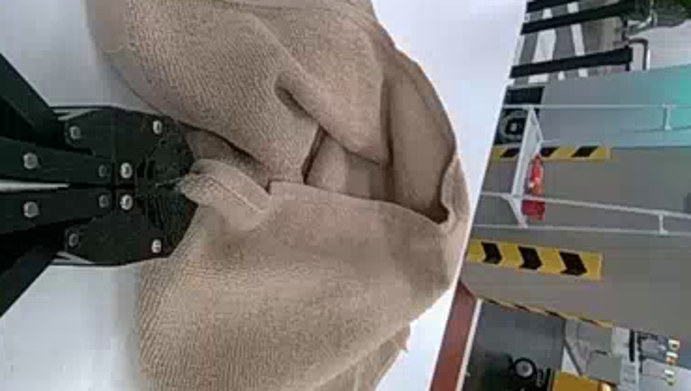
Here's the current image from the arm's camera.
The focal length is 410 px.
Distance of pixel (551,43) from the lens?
About 171.8 in
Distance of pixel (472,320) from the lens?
About 113.5 in
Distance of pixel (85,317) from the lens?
About 7.5 in
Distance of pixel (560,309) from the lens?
About 96.4 in
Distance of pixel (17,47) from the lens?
About 6.3 in
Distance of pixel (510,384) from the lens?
About 145.9 in
